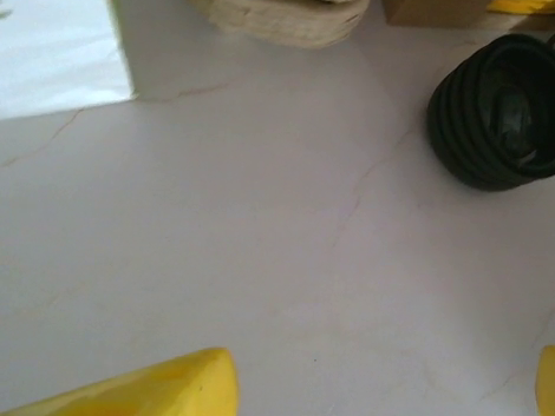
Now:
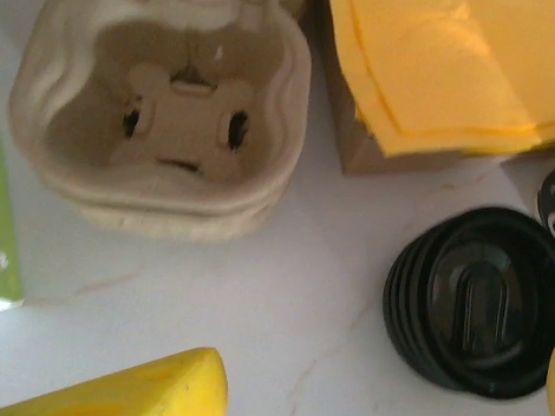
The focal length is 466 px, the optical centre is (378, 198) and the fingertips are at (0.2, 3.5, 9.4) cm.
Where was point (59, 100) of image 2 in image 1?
out of view
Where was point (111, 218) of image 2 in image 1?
[241, 7]
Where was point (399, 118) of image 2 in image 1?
out of view
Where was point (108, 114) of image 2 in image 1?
out of view
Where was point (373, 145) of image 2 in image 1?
out of view
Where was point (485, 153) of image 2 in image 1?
[505, 11]
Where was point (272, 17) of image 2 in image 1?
out of view
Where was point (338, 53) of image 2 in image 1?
out of view
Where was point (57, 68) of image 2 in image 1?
out of view
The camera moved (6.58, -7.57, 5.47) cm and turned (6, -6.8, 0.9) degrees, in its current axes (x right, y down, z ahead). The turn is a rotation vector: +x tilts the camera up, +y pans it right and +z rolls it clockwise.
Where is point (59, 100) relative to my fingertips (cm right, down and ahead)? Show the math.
In image 1: out of view, so can't triangulate
Depth by eye ≈ 17.2 cm
Right of the camera ≈ -11.9 cm
Down from the camera ≈ -3.7 cm
Offset = (right, down, depth) − fingertips = (-11.9, -3.7, 17.2) − (0.2, 3.5, 9.4) = (-12.1, -7.2, 7.8) cm
Would the fingertips close on that exact spot? no
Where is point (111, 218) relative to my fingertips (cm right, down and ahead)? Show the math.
In image 1: (241, 7)
Lens distortion: small
Without the rotation = (241, 7) rotated by (-6, 6.8, -0.9) degrees = (301, 68)
Shift in x = 301 − 111 = 190 px
Pixels from centre = 301 − 378 = -77 px
Depth = (focal length × move right − pixels from centre × move ahead) ÷ shift = (466 × 6.58 − (-77) × 5.47) ÷ 190 = (3066.28 − (-421.19)) ÷ 190 = 3487.47 ÷ 190 = 18.4 cm
Right of the camera ≈ -10.7 cm
Down from the camera ≈ 0.8 cm
Offset = (right, down, depth) − fingertips = (-10.7, 0.8, 18.4) − (0.2, 3.5, 9.4) = (-10.9, -2.7, 9.0) cm
Would the fingertips close on that exact spot? no
